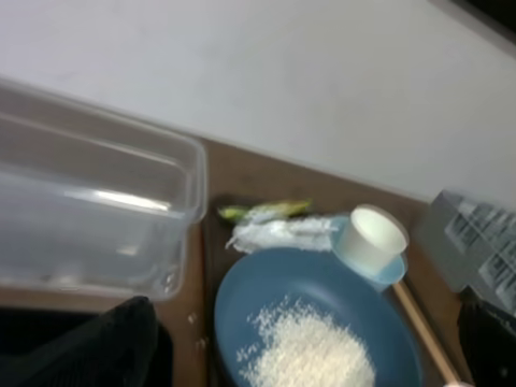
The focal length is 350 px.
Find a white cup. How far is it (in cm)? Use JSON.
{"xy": [361, 248], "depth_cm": 40.2}
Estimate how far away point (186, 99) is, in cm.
56.6
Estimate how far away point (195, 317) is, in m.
0.32
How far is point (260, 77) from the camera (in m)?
0.58
